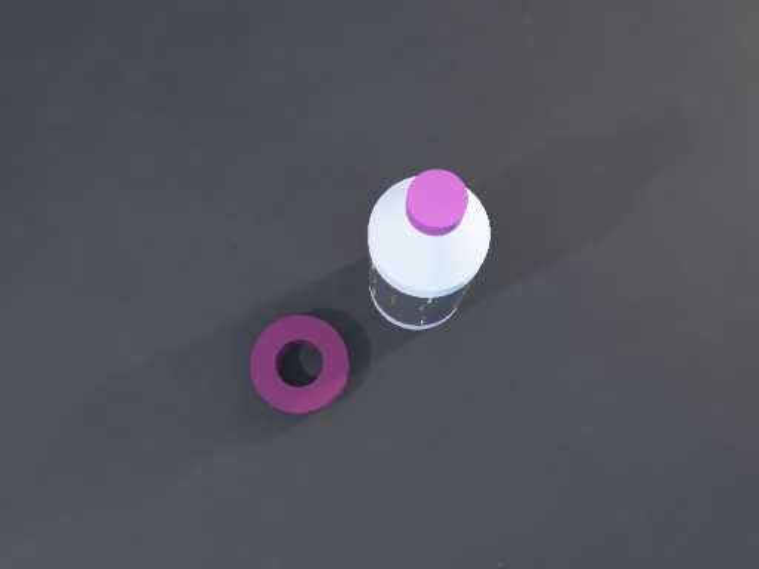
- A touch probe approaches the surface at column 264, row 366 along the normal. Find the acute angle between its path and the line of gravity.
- About 0°.
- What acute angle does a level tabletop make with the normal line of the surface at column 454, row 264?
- About 32°.
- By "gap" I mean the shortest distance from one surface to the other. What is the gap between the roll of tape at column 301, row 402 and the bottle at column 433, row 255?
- About 3.4 cm.
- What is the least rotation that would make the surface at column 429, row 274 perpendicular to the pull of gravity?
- About 58°.
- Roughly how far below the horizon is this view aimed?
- About 76°.
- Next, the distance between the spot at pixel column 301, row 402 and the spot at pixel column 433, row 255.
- About 15.6 cm.
